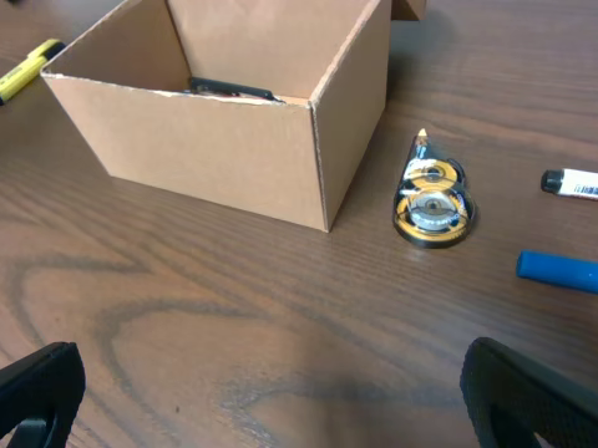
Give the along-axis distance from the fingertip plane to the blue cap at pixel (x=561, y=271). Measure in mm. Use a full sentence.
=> For the fingertips to be even with the blue cap at pixel (x=561, y=271), the arm must advance 105 mm.
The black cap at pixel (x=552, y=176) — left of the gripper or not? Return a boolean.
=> False
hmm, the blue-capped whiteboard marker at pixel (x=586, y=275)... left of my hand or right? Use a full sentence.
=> To reach the blue-capped whiteboard marker at pixel (x=586, y=275), the hand has to go right.
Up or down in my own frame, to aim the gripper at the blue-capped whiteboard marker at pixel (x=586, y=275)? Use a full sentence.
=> For pointing at the blue-capped whiteboard marker at pixel (x=586, y=275), the required vertical shift in the end effector's frame is down.
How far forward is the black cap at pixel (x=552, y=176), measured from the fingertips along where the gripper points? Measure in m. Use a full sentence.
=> Moving straight along its axis, the tool tip reaches the level of the black cap at pixel (x=552, y=176) after 0.161 m.
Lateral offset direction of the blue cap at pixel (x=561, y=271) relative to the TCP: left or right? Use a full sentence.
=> From the hand's current position, the blue cap at pixel (x=561, y=271) is to the right.
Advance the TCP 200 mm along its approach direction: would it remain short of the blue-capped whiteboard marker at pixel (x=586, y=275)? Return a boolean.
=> False
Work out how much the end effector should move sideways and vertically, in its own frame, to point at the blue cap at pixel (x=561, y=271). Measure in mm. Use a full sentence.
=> The alignment correction needed for the blue cap at pixel (x=561, y=271) in the gripper's own frame is 150 mm to the right and 37 mm down.
